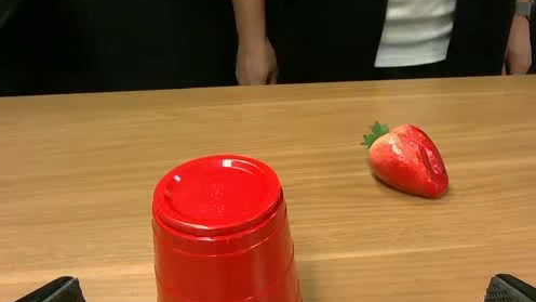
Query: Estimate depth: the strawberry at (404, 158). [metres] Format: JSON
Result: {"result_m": 0.37}
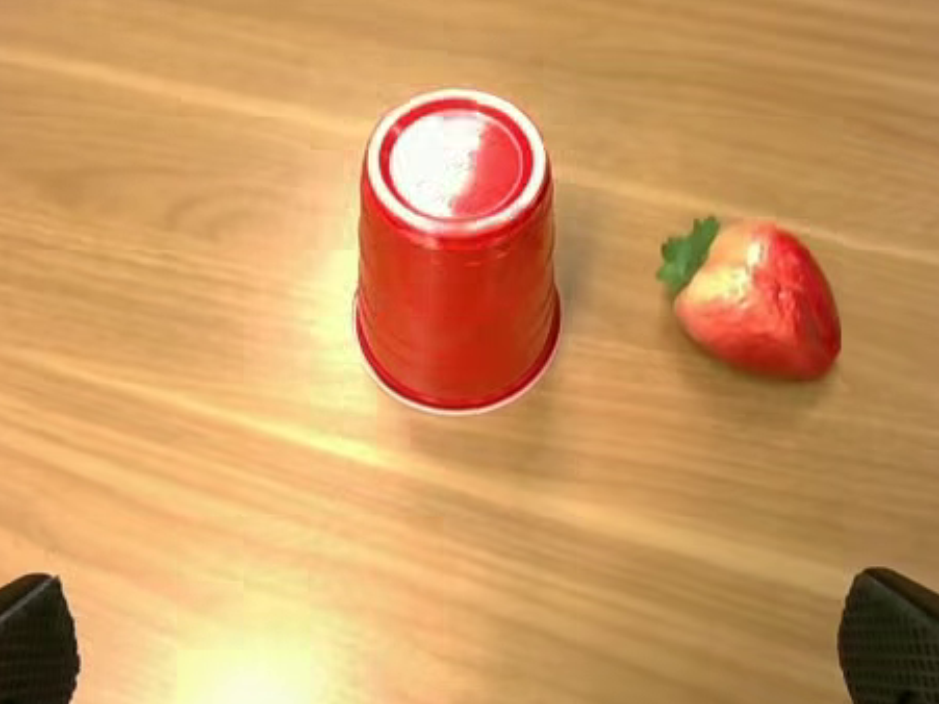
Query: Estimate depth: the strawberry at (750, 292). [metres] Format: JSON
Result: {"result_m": 0.32}
